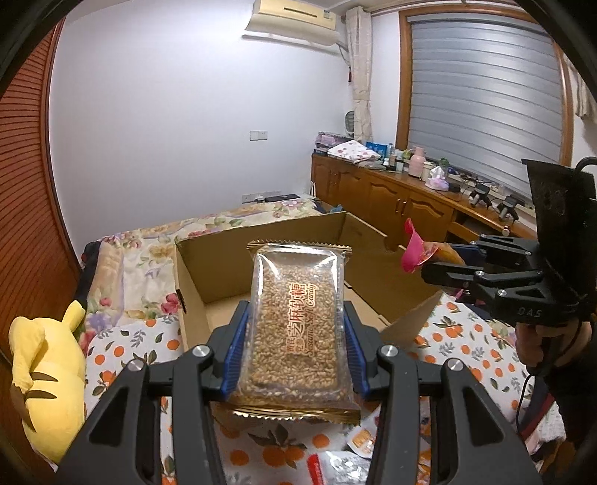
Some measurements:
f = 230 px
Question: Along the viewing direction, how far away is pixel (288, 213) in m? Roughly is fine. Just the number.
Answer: 1.4

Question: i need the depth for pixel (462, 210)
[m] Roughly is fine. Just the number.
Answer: 1.1

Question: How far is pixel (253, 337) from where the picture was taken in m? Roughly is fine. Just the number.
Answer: 0.1

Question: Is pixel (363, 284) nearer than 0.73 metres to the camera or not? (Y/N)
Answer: Y

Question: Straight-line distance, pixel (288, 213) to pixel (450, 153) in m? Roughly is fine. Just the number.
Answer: 1.4

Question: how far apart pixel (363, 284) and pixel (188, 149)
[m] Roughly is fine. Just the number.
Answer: 1.8

